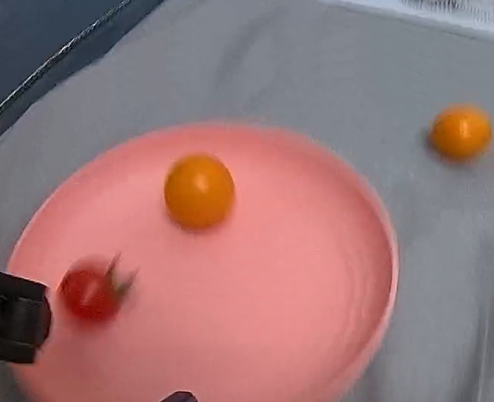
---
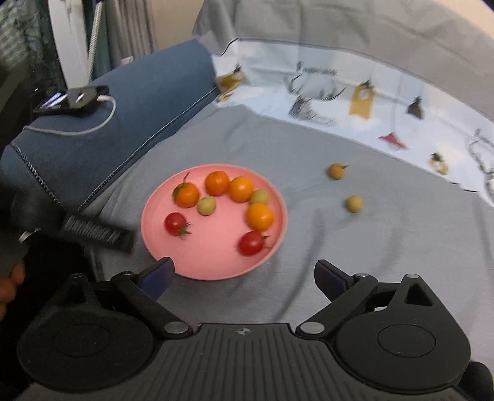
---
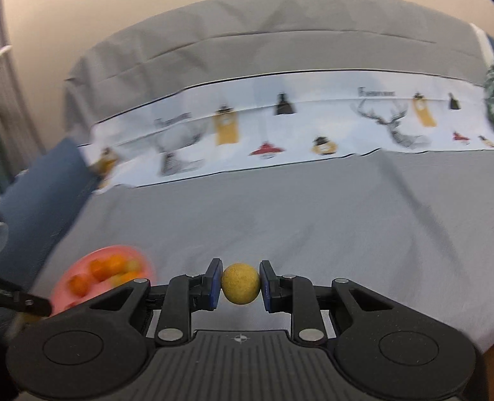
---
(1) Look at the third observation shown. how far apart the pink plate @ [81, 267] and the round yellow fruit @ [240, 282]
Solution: 36.9 cm.
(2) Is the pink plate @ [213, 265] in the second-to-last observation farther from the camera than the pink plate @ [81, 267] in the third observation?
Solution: No.
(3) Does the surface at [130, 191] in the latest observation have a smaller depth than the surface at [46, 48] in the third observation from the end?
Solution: No.
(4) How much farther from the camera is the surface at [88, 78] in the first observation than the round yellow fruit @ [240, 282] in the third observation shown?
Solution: 29.8 cm.
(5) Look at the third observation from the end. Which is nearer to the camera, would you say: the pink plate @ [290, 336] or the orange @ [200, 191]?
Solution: The pink plate.
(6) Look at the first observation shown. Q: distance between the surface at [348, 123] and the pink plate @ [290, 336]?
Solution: 17.3 cm.
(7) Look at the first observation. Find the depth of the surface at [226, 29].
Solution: 46.4 cm.
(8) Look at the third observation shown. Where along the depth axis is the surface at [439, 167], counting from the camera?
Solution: 40.7 cm.
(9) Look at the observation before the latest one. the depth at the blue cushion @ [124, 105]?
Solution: 33.1 cm.
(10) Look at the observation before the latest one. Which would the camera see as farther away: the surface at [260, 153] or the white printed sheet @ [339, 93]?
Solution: The white printed sheet @ [339, 93].
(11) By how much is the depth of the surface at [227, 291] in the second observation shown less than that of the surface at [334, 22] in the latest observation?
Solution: 25.4 cm.
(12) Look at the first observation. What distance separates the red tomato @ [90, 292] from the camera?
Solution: 26.4 cm.
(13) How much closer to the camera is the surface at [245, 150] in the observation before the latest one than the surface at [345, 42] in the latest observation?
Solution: 10.0 cm.
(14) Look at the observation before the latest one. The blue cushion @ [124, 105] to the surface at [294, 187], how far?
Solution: 32.7 cm.
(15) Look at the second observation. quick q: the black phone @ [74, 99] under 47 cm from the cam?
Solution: Yes.
